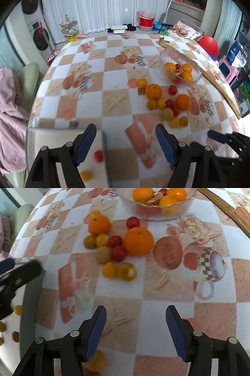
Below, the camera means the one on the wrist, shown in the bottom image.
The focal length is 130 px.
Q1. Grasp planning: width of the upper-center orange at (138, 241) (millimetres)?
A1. 38 mm

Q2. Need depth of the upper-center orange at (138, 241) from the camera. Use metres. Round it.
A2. It's roughly 0.15 m from the lens.

